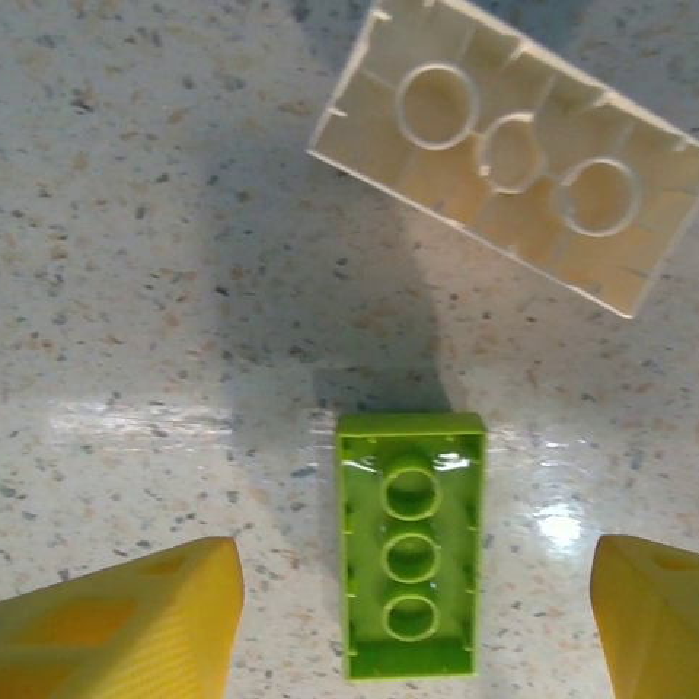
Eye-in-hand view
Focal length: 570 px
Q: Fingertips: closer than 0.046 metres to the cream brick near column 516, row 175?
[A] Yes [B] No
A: B
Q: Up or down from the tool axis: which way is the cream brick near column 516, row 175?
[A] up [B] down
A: A
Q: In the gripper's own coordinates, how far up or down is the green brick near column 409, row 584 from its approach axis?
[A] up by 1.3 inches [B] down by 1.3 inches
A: B
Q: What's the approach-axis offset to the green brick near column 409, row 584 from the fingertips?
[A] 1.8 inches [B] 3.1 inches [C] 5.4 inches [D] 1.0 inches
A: D
